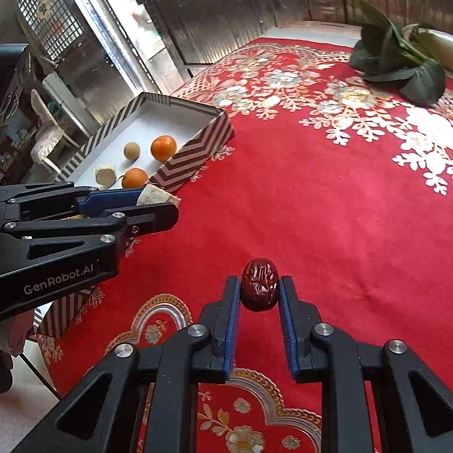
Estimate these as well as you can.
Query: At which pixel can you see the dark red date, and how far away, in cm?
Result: (x=259, y=284), 11 centimeters
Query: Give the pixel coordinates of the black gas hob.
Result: I don't see a black gas hob.
